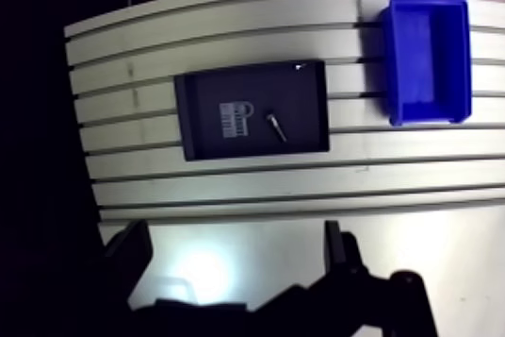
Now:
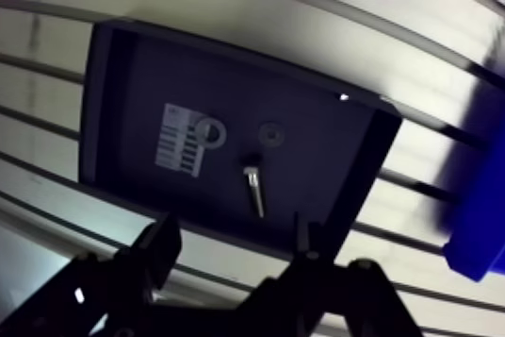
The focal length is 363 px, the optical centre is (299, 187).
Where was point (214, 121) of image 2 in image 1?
[245, 102]
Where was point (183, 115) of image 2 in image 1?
[230, 106]
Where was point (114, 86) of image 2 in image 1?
[192, 104]
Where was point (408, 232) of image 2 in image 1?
[368, 123]
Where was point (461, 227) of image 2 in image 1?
[391, 108]
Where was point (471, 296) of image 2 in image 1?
[437, 154]
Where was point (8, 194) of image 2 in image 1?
[135, 204]
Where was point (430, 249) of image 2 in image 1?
[388, 129]
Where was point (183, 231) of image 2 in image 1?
[250, 173]
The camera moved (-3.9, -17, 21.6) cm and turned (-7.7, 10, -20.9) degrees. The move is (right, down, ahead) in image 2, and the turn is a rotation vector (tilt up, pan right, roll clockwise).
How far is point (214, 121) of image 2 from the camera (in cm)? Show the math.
Match in image 1: (245, 102)
Lens distortion: small
With the camera's turn undone = (245, 102) rotated by (7.7, -10, 20.9) degrees = (222, 18)
Parallax in y = 18 − 121 = -103 px
Pixels from centre = 18 − 187 = -169 px
Depth = (focal length × move down − pixels from centre × move ahead) ÷ parallax = (363 × (-17) − (-169) × 21.6) ÷ (-103) = (-6171 − (-3650.4)) ÷ (-103) = -2520.6 ÷ (-103) = 24.5 cm
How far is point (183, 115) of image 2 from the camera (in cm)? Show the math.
Match in image 1: (230, 106)
Lens distortion: too large to triangulate
Depth ≈ 24.3 cm
